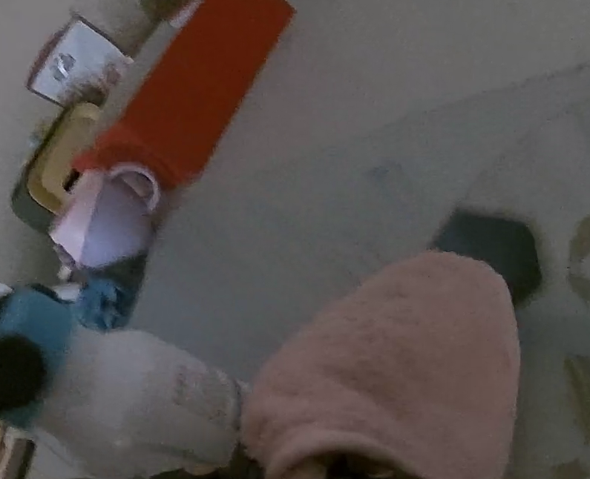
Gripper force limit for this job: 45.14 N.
- Which sits in front relative to the camera, point (328, 41) or the pink cloth at (390, 362)?
- The pink cloth at (390, 362), by the look of it.
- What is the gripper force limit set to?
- The gripper force limit is 45.14 N.
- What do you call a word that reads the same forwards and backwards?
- A palindrome
- If I'm looking through this camera, how far away is point (80, 113)?
- 0.761 m from the camera.
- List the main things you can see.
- Pink cloth, pale mug, bottle, orange-red object, dark object
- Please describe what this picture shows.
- A dim, blurry view of a grey surface with a pink cloth in front, a whitish bottle beside it, and a pale mug and a long orange-red object further back.
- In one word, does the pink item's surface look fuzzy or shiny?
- Fuzzy
